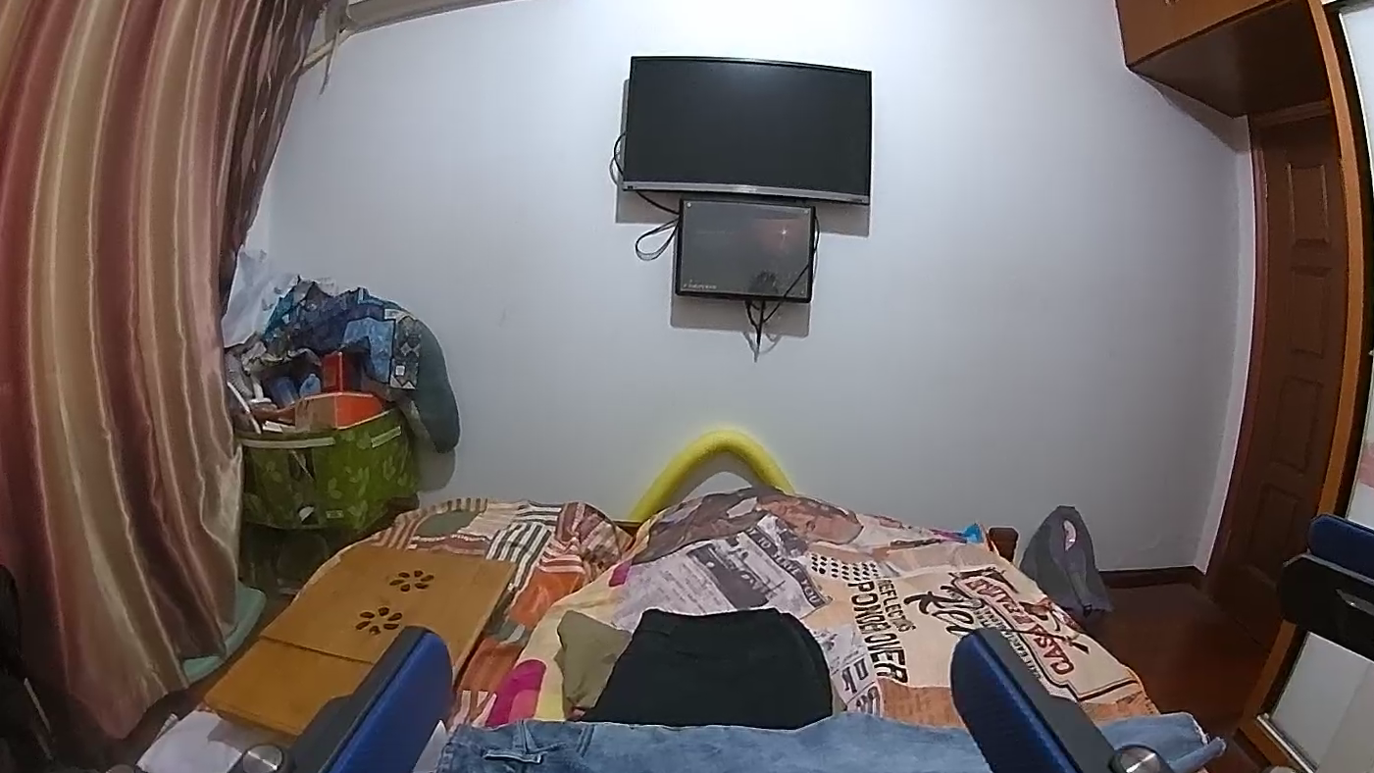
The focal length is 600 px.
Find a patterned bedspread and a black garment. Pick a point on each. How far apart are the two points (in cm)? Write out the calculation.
Patterned bedspread: pixel (886, 592), depth ≈ 89.0 cm
Black garment: pixel (755, 668), depth ≈ 63.6 cm
Gap in the image plane ≈ 22.9 cm
Depth gap = 89.0 - 63.6 = 25.4 cm
Straight-line distance = √(gap in the image plane² + depth gap²) = √(22.9² + 25.4²) = 34.2 cm
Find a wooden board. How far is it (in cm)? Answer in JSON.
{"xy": [325, 642], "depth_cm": 71.8}
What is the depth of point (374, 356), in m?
1.552
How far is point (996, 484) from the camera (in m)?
1.903
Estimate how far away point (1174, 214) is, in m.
1.609
